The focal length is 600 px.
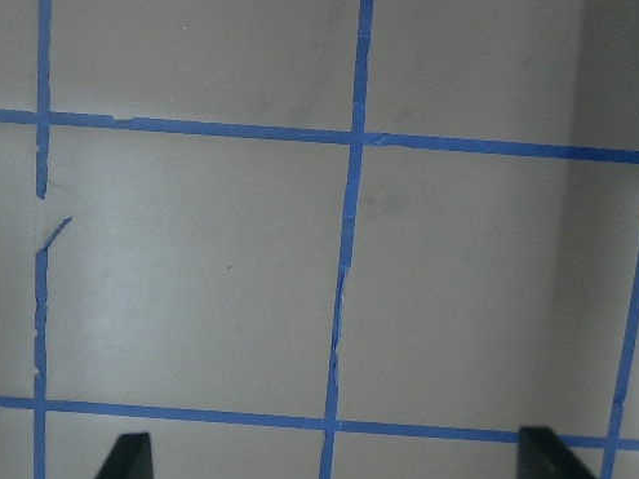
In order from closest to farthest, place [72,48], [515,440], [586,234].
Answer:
[72,48] < [586,234] < [515,440]

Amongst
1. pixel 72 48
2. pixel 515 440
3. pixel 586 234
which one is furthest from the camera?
pixel 515 440

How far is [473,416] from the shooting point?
51.5 centimetres

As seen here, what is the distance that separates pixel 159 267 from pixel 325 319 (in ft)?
0.467

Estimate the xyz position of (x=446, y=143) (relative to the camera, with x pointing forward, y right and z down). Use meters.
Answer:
(0.470, 0.099, -0.075)

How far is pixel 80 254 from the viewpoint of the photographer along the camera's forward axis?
476 millimetres

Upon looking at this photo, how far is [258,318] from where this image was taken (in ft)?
1.612

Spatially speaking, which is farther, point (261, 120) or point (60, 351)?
point (60, 351)

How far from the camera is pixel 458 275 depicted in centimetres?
49.1

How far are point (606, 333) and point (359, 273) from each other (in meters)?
0.210

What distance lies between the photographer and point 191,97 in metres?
0.455

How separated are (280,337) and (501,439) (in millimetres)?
208

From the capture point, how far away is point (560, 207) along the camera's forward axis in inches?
19.02

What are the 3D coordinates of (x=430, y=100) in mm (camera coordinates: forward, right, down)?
(463, 86, -108)

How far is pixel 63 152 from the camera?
0.460 meters

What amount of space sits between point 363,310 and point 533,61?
0.235m

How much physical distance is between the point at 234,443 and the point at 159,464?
0.222 feet

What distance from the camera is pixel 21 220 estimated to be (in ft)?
1.537

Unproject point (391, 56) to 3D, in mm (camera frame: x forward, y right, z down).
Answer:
(456, 55, -140)

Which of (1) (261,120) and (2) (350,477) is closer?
(1) (261,120)

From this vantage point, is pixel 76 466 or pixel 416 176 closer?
pixel 416 176

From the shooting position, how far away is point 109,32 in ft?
1.456

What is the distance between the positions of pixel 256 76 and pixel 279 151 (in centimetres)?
6.0
